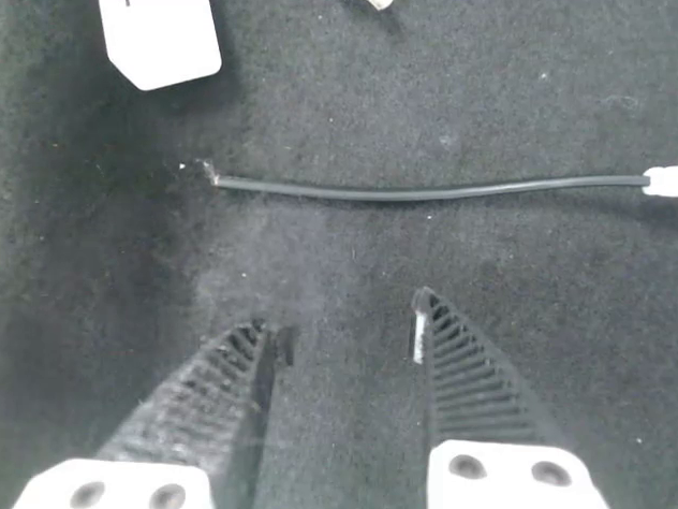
Query: Estimate the distance between the camera and the surface at (663, 46). [millimetres] Tell me briefly.
Result: 154 mm.
Query: Estimate the distance between the camera and the surface at (548, 33). [millimetres] Tell me briefly.
Result: 157 mm.
Query: Estimate the distance between the camera and the surface at (368, 58). [millimetres] Tell me briefly.
Result: 160 mm.
Query: Estimate the distance between the camera and the surface at (545, 174). [millimetres] Tell me briefly.
Result: 157 mm.
Query: Estimate the distance between the camera and the surface at (668, 419). [millimetres] Tell me briefly.
Result: 153 mm.
Query: Estimate the distance between the camera and the surface at (646, 76). [millimetres] Tell me briefly.
Result: 154 mm.
